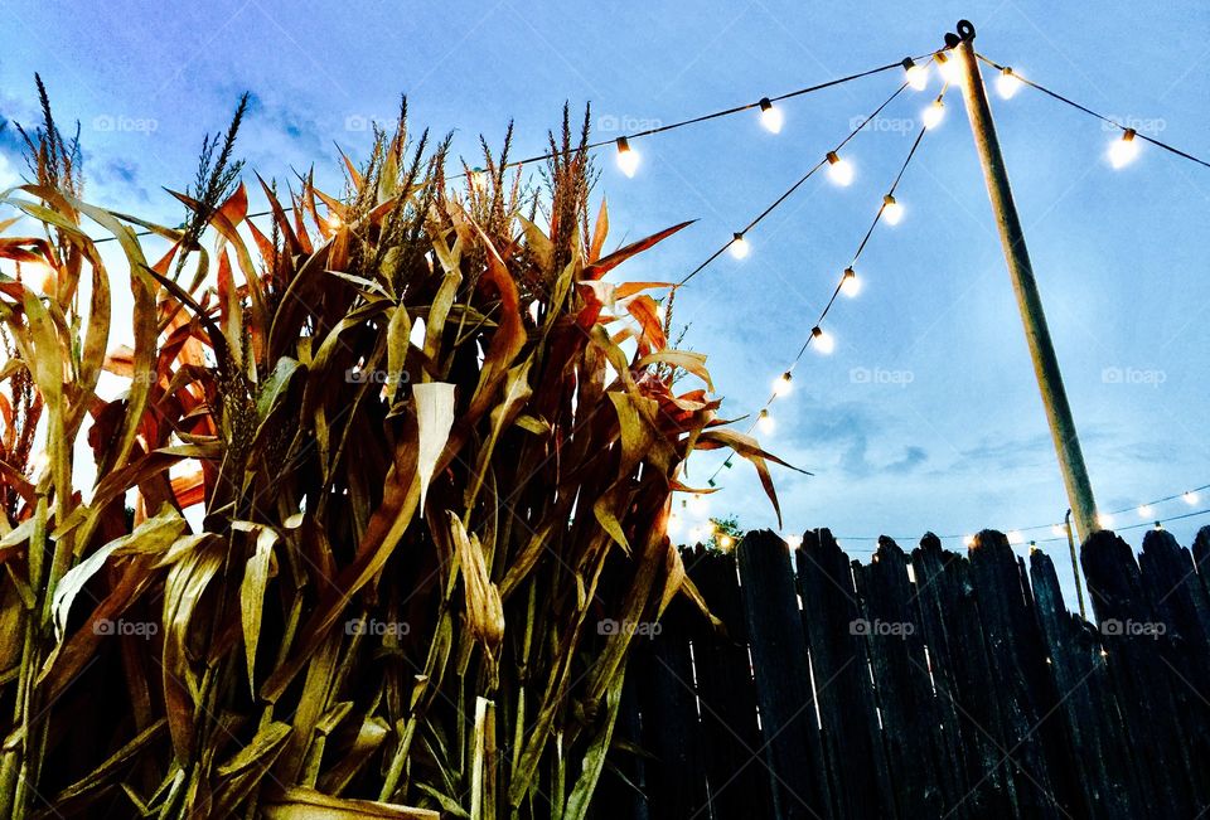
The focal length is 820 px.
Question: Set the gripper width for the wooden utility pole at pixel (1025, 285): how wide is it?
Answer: 9.2 centimeters

